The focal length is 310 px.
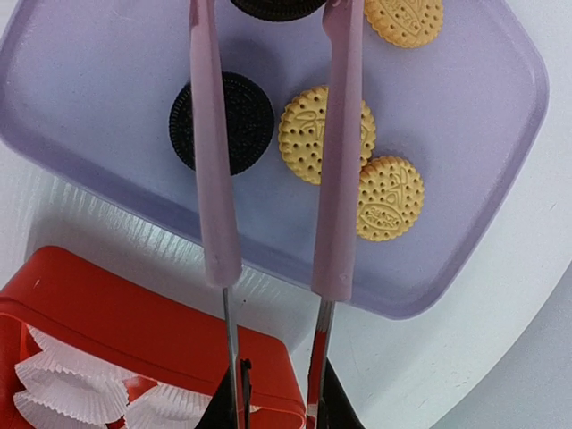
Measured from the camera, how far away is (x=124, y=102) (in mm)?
122

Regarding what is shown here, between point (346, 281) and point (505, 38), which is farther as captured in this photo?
point (505, 38)

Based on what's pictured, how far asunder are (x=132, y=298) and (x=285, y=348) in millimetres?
105

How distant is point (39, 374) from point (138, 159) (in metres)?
0.18

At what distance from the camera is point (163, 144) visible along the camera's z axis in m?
0.13

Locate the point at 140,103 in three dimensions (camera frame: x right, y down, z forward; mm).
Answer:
(-63, -51, 124)

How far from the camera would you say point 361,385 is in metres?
0.24

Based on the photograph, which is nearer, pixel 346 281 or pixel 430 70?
pixel 346 281

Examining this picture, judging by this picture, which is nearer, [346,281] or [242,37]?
[346,281]

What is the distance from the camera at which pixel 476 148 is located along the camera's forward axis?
16.9 centimetres

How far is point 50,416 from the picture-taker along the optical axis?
0.569ft

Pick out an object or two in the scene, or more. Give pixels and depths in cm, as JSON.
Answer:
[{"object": "purple tray", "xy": [107, 54], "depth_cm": 11.2}]

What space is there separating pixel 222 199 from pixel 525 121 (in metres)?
0.23

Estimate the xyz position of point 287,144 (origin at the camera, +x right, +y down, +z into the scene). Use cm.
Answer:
(0.4, -3.2, 13.7)

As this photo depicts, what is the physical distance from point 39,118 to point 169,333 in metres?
0.13

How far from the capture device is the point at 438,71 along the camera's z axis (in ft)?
0.48

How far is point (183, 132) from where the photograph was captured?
0.412 ft

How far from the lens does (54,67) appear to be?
107 mm
